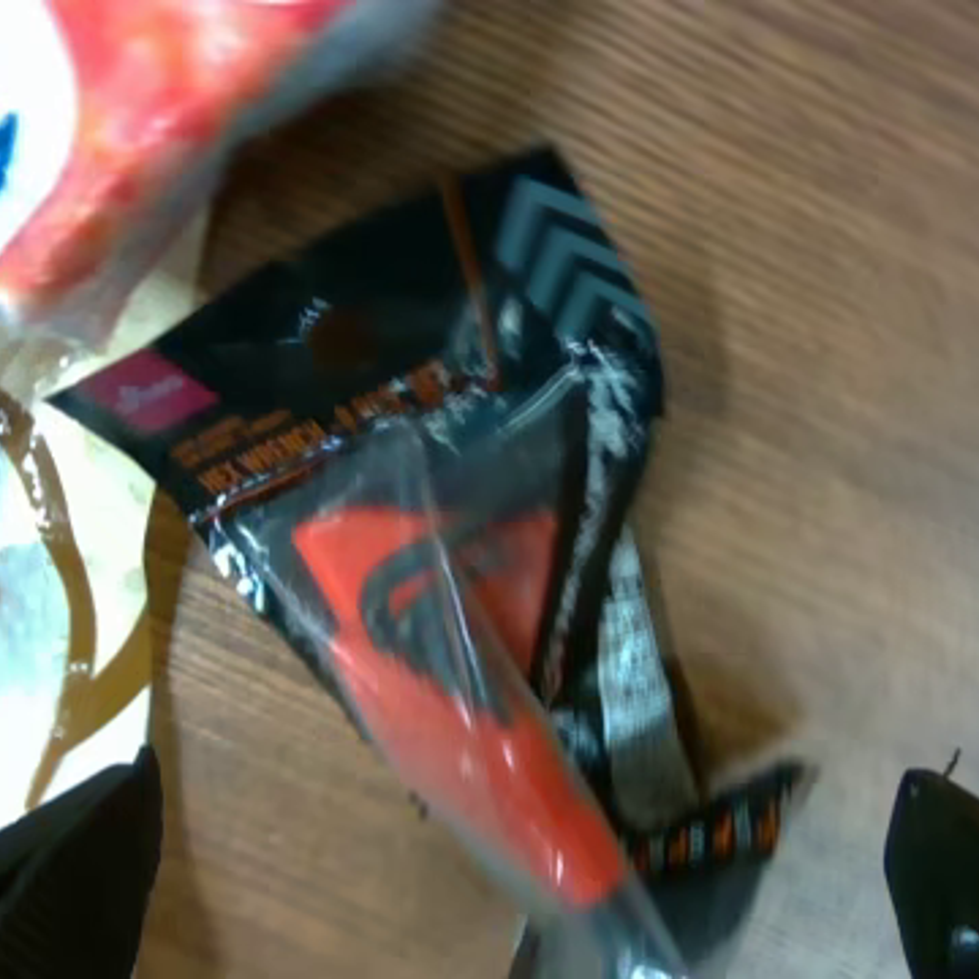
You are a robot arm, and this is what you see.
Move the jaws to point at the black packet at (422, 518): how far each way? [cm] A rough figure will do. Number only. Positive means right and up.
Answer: -1, 2
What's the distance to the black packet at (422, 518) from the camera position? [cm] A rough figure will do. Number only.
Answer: 11
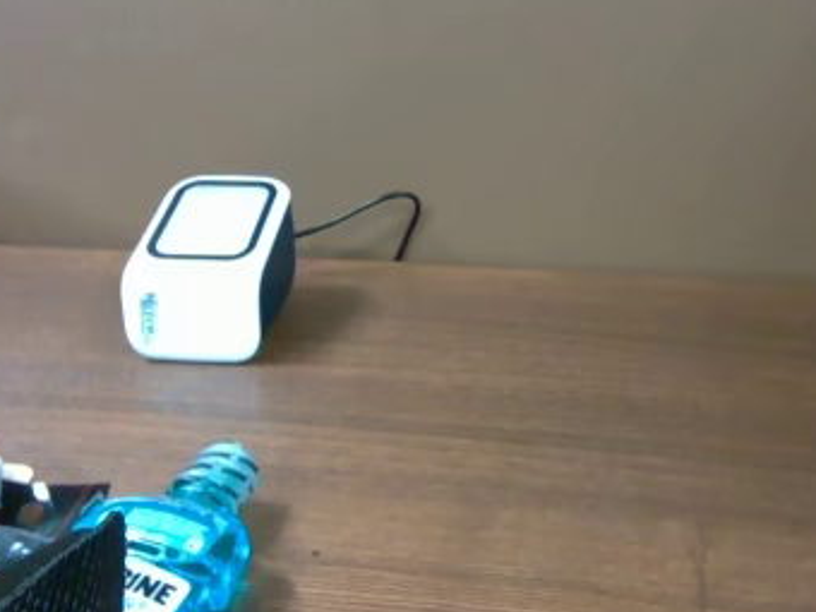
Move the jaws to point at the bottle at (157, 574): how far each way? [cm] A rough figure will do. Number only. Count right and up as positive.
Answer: -13, -15
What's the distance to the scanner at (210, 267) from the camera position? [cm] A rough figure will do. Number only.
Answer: 48
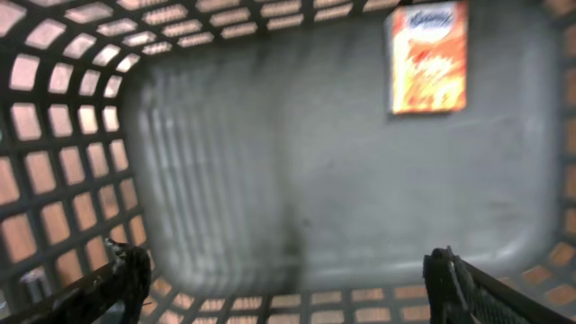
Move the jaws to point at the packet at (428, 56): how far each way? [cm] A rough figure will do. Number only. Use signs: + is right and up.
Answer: 10, 5
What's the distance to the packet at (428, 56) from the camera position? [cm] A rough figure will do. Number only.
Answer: 21
